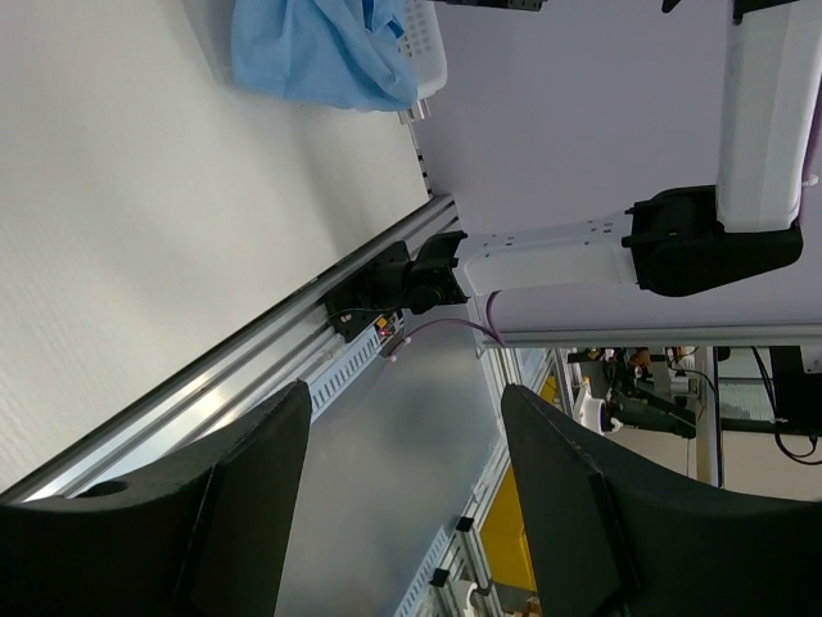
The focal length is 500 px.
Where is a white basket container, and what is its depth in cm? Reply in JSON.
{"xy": [420, 44], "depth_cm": 67.1}
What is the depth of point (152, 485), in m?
0.064
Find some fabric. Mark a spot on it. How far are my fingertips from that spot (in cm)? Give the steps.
Where the fingertips would meet: pixel (406, 378), depth: about 14.9 cm
Fabric: pixel (326, 52), depth: about 46.7 cm
Forward = object depth - fingertip depth = 46.7 - 14.9 = 31.8 cm
Right of the fingertips: about -7.9 cm
Down from the fingertips: about -26.5 cm
Straight-line distance = sqrt(forward^2 + right^2 + down^2) = sqrt(31.8^2 + (-7.9)^2 + (-26.5)^2) = 42.1 cm
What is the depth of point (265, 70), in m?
0.469
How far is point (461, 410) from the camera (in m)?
0.896
